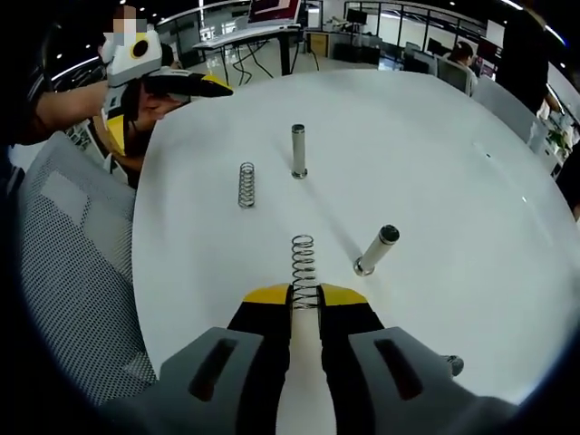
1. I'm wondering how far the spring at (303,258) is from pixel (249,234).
It comes to 51 mm.
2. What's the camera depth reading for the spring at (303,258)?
About 148 mm from the camera.
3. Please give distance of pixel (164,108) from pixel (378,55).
Close to 5070 mm.
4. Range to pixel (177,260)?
The depth is 144 mm.
